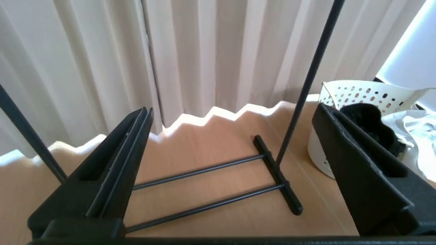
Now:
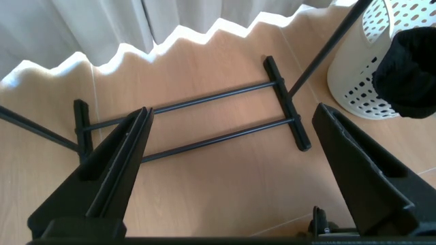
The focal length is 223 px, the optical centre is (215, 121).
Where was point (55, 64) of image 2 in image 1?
[81, 143]
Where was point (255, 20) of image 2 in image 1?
[243, 109]
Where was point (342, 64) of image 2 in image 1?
[315, 136]
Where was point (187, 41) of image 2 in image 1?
[189, 125]
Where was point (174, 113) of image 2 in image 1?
[177, 183]
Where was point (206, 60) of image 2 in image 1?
[205, 140]
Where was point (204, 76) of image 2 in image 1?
[203, 152]
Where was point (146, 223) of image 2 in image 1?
out of view
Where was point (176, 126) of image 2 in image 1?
[178, 194]
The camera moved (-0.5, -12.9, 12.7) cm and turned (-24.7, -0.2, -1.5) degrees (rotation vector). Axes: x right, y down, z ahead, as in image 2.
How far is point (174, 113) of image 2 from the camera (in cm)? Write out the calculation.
Same point in image 1: (177, 183)
Lens distortion: small
With the camera's turn undone = (177, 183) rotated by (24.7, 0.2, 1.5) degrees = (178, 84)
Disparity in y = 84 - 113 = -29 px
Pixels from centre = 84 - 121 = -37 px
Depth = (focal length × move down - pixels from centre × move ahead) / disparity = (223 × (-12.9) - (-37) × 12.7) / (-29) = (-2876.7 - (-469.9)) / (-29) = -2406.8 / (-29) = 83.0 cm
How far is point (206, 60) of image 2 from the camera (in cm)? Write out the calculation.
Same point in image 1: (205, 140)
Lens distortion: small
With the camera's turn undone = (205, 140) rotated by (24.7, 0.2, 1.5) degrees = (206, 40)
Disparity in y = 40 - 60 = -20 px
Pixels from centre = 40 - 121 = -81 px
Depth = (focal length × move down - pixels from centre × move ahead) / disparity = (223 × (-12.9) - (-81) × 12.7) / (-20) = (-2876.7 - (-1028.7)) / (-20) = -1848 / (-20) = 92.4 cm
